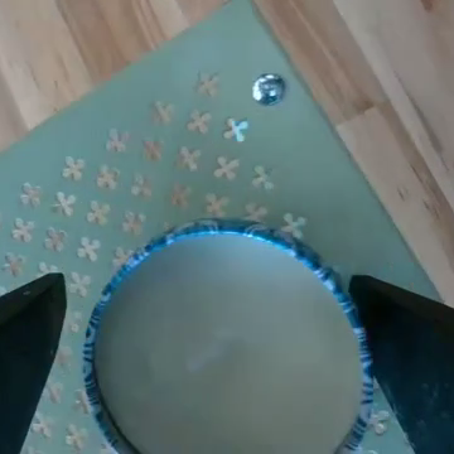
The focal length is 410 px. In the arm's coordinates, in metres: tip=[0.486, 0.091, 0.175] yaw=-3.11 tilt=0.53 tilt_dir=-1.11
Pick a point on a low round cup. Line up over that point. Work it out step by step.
Low round cup: pixel (223, 334)
Going straight down, the gripper lands at: (212, 302)
Offset right in the image ≈ 0.003 m
Offset up in the image ≈ -0.009 m
Image right, in the arm's axes = (cos(yaw), sin(yaw)) = (cos(-3.11), sin(-3.11)) = (-1.000, -0.032)
Image up, in the arm's axes = (-sin(yaw), cos(yaw)) = (0.032, -1.000)
Move = offset right · image right + offset up · image up = 0.003 · (-1.000, -0.032) + (-0.009) · (0.032, -1.000) = (-0.003, 0.009) m
Target = tip + move = (0.486, 0.091) + (-0.003, 0.009) = (0.483, 0.100) m
Distance to move = √((-0.003)² + 0.009²) = 0.009 m
Already lined up (within 0.02 m)? 0.009 < 0.02, so yes
